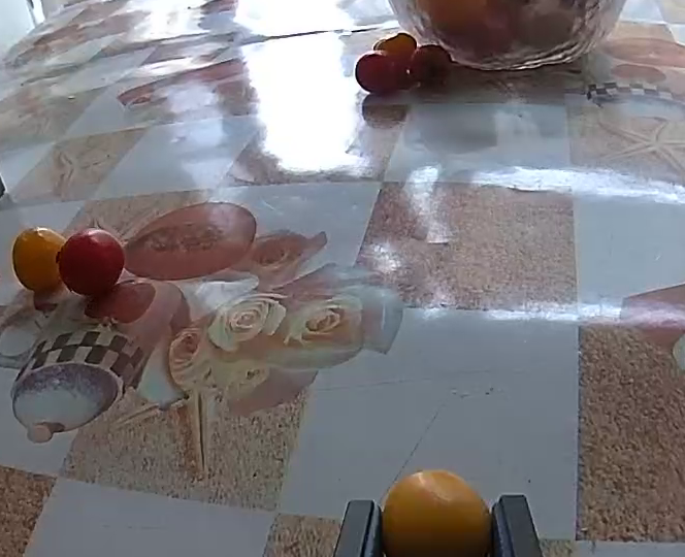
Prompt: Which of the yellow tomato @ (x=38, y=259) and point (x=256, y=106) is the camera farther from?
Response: point (x=256, y=106)

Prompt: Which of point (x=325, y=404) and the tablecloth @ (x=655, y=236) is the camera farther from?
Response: the tablecloth @ (x=655, y=236)

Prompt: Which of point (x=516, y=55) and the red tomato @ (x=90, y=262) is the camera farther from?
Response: point (x=516, y=55)

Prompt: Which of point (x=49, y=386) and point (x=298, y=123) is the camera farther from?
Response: point (x=298, y=123)

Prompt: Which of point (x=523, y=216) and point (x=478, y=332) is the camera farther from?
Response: point (x=523, y=216)

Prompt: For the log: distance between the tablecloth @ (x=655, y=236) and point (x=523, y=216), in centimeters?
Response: 4.3 cm

